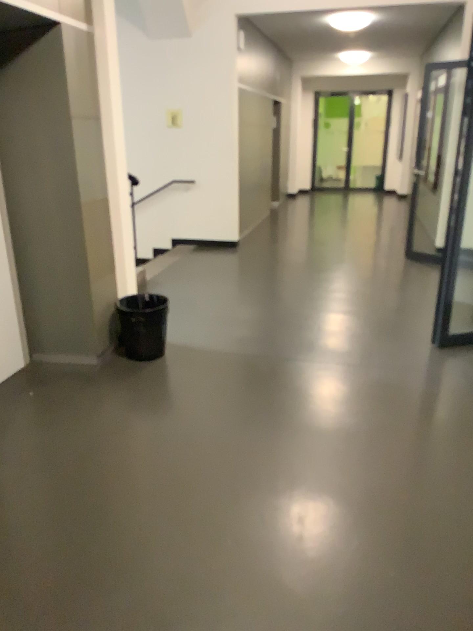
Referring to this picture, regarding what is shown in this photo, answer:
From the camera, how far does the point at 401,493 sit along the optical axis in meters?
2.28

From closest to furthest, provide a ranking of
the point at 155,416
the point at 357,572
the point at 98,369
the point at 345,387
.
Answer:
the point at 357,572 < the point at 155,416 < the point at 345,387 < the point at 98,369

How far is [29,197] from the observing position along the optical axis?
3.22 metres

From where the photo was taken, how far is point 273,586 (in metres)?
1.81

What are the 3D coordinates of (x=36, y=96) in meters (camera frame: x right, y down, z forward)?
(-1.15, -1.23, 3.01)

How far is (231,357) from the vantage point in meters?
3.67

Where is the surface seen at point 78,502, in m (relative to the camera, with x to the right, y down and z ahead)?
(-0.67, 0.83, 2.22)

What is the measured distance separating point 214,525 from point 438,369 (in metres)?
2.01

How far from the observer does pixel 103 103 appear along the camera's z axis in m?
3.26

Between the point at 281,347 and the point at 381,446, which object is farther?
the point at 281,347

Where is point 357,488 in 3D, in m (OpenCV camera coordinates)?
(0.54, 0.80, 2.31)

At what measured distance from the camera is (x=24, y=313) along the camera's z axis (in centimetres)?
350

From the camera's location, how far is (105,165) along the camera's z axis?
3.37m

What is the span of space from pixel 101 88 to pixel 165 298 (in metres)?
1.65

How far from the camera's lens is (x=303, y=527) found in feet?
6.82

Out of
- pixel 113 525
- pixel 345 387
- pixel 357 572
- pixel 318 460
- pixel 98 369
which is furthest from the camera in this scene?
pixel 98 369

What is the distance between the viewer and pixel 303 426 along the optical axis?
2807 millimetres

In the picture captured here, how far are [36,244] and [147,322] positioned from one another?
87 cm

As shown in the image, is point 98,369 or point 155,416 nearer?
point 155,416

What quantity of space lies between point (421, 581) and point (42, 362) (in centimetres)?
270

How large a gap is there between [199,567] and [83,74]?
2.80 m

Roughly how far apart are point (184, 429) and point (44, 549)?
0.97 m
